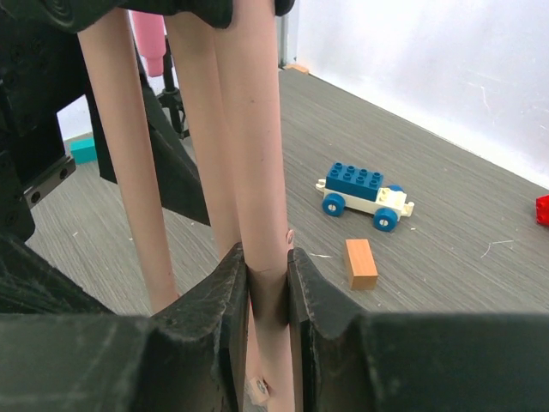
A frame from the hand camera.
Answer this for the image: the point at (x=141, y=142) closer to the camera than the point at (x=471, y=297)? Return a boolean.
true
is the point at (x=184, y=228) more distant from the lens than the point at (x=301, y=274)
Return a boolean.
true
please estimate depth for the toy car @ (x=365, y=196)
approx. 44.3 cm
Along the viewing direction, how far away is the point at (x=207, y=174)?
approx. 11.9 cm
I want to know how far the toy car @ (x=365, y=196) is from the point at (x=52, y=232).
approx. 37.7 cm
which is nearer, the point at (x=52, y=232) or the point at (x=20, y=50)
the point at (x=20, y=50)
I'm wondering how far the point at (x=20, y=50) is from the point at (x=184, y=228).
approx. 32.4 cm
